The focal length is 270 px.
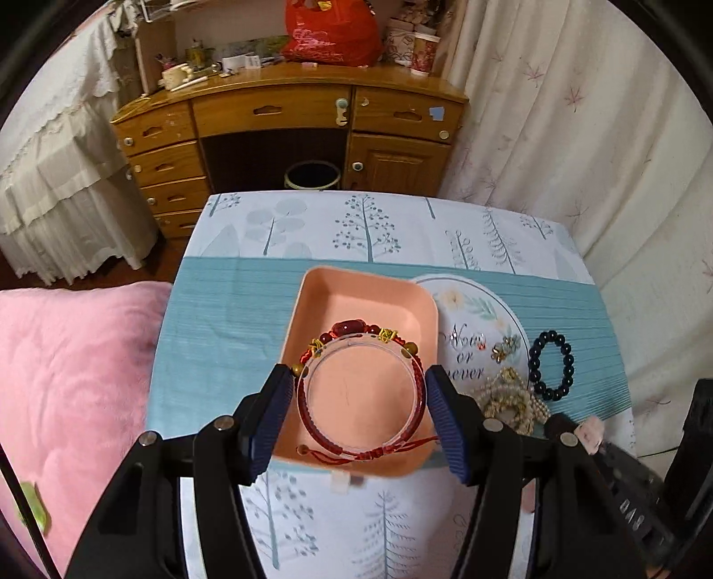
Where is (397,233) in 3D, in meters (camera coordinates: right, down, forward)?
(0.056, -0.091, 0.354)

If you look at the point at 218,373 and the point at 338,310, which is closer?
the point at 218,373

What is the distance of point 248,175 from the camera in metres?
1.109

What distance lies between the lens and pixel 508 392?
0.831 feet

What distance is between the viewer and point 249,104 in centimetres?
60.3

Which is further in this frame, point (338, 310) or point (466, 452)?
point (338, 310)

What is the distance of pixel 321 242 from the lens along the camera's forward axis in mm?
334

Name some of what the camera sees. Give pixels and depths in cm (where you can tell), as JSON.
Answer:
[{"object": "pink cushion", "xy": [67, 379]}, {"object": "black bead bracelet", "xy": [551, 364]}, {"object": "round plate", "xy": [468, 307], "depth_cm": 30.7}, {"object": "wooden desk", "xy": [285, 116], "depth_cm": 65.8}, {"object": "peach tray", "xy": [311, 293], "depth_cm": 26.9}, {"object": "red bag", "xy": [332, 31]}]

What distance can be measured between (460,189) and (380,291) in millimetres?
680

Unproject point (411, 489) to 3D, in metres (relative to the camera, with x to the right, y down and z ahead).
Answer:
(0.051, 0.170, 0.204)

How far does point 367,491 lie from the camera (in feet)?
0.661

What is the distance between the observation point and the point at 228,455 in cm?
6.5

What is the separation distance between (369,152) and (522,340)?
29.33 inches

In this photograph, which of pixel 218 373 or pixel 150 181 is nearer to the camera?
pixel 218 373

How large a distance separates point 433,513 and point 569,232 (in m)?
0.554

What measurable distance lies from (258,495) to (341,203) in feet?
1.216

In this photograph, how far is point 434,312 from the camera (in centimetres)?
24.8

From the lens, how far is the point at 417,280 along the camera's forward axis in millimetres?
318
